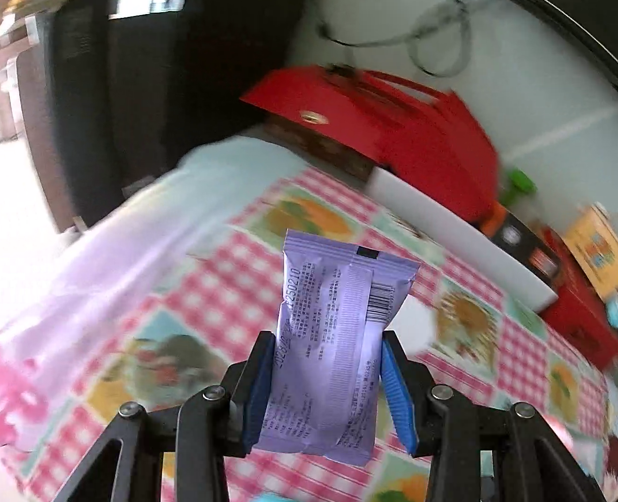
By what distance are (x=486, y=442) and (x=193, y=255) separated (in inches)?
11.49

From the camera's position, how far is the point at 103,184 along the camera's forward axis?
0.480m

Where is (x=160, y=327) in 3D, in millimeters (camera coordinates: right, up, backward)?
(-134, -66, -228)

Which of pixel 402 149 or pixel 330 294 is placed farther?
pixel 402 149

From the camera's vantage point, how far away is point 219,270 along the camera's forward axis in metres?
0.286

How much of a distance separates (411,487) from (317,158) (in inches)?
24.52

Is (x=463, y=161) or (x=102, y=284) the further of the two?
(x=463, y=161)

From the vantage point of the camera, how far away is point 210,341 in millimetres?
238

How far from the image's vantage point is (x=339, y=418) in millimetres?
103

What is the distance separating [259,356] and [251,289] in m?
0.190

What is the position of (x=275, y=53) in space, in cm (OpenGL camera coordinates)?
(-8.3, 45.8, -55.1)

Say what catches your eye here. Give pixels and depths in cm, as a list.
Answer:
- checked tablecloth (213, 289): 27.0 cm
- purple snack packet (335, 342): 11.4 cm

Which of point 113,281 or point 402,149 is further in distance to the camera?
point 402,149

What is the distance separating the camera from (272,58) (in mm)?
560

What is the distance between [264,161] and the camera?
1.393 ft

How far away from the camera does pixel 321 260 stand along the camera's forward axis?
0.403ft

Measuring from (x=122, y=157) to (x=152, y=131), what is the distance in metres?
0.123

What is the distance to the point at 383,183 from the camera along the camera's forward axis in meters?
0.465
